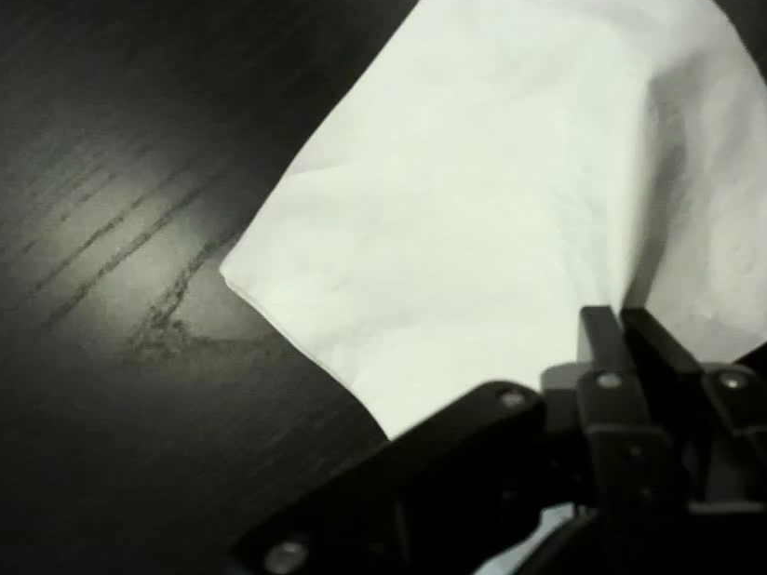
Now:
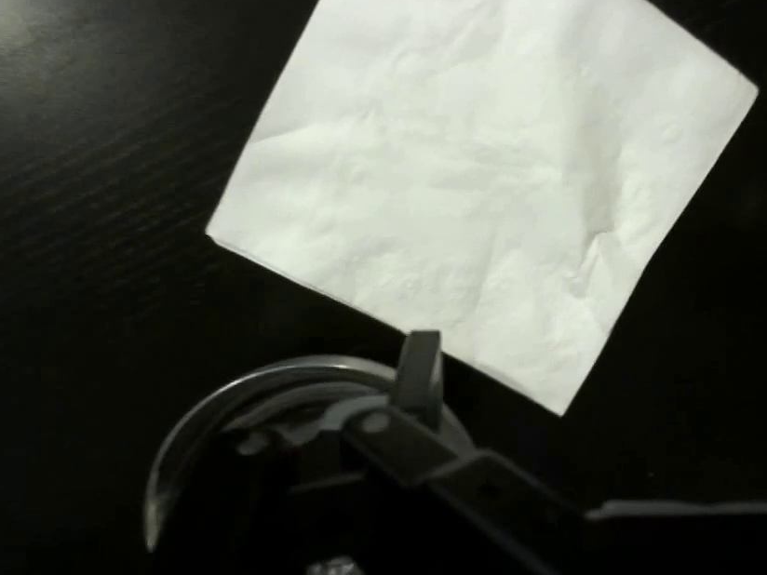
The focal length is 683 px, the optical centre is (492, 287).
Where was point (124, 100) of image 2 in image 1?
out of view
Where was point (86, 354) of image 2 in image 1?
out of view
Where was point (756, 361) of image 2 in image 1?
out of view
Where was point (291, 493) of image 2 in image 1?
on the gripper
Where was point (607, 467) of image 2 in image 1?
out of view
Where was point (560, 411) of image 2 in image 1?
out of view
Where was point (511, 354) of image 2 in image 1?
out of view
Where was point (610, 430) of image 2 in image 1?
out of view
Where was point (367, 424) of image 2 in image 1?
on the gripper
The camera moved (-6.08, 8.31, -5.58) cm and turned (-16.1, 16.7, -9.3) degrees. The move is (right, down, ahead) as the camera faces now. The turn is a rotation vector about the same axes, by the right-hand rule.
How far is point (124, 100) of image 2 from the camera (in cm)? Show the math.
Same point in image 1: out of view, so can't triangulate
Estimated depth ~ 26.1 cm
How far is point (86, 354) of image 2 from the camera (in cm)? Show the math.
Same point in image 1: out of view, so can't triangulate
Estimated depth ~ 28.2 cm
